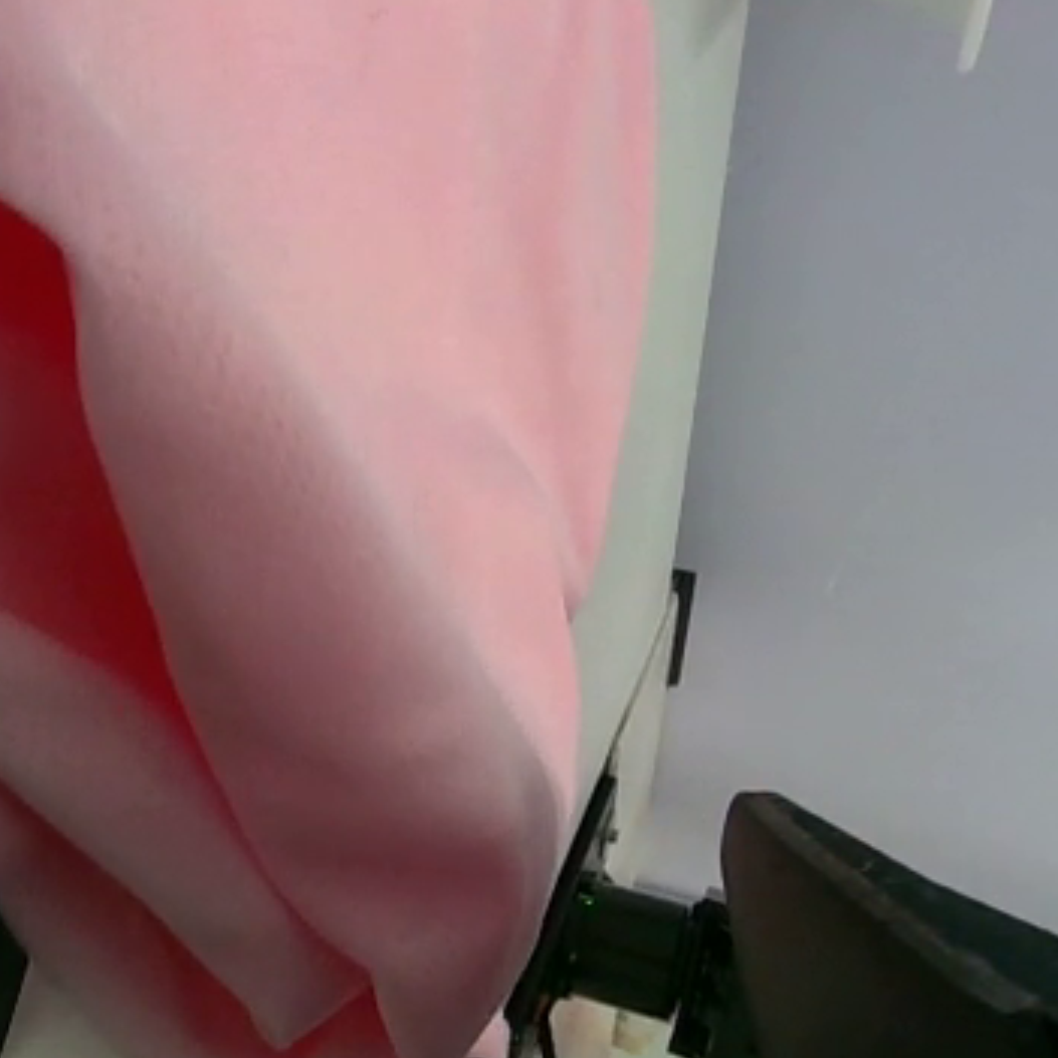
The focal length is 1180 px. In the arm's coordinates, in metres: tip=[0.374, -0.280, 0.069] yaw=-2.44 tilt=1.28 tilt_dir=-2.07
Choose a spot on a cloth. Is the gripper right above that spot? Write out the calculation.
Cloth: at (152, 302)
Where the gripper would land: (85, 749)
Gap right in the picture: about -0.043 m, ignoring height (the point only appears right of the landing spot because of the viewpoint)
Gap up in the picture: about 0.072 m
Picture right, in the arm's axes = (cos(yaw), sin(yaw)) = (cos(-2.44), sin(-2.44)) = (-0.764, -0.645)
Picture up, in the arm's axes = (-sin(yaw), cos(yaw)) = (0.645, -0.764)
Move = gap right * picture right + gap up * picture up = -0.043 * (-0.764, -0.645) + 0.072 * (0.645, -0.764) = (0.079, -0.027) m
Target = tip + move = (0.374, -0.280) + (0.079, -0.027) = (0.453, -0.307) m
Distance to move = sqrt(0.079^2 + (-0.027)^2) = 0.083 m
Lined up (within 0.02 m)? 0.083 >= 0.02, so no
